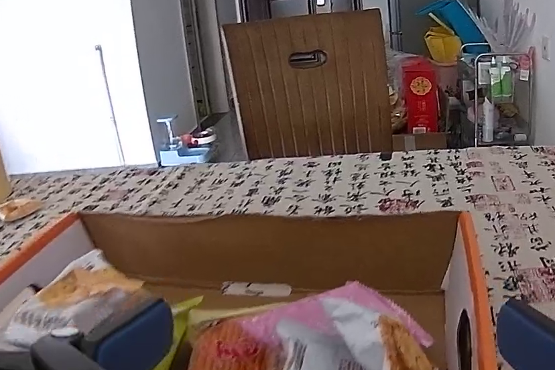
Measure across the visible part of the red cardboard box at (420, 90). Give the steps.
Physical size ≈ 29.1 cm
Endpoints: (418, 57), (424, 132)
Size in pixels = √((424 - 418)² + (132 - 57)²) = 75 px
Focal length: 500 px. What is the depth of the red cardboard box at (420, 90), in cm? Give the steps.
Depth = focal length · physical size / size in pixels = 500 · 29.1 / 75 = 194.0 cm
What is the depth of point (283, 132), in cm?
118.5
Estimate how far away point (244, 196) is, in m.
0.575
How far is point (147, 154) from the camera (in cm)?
280.7
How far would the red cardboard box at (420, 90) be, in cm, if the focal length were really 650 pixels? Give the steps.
Depth = focal length · physical size / size in pixels = 650 · 29.1 / 75 = 252.2 cm
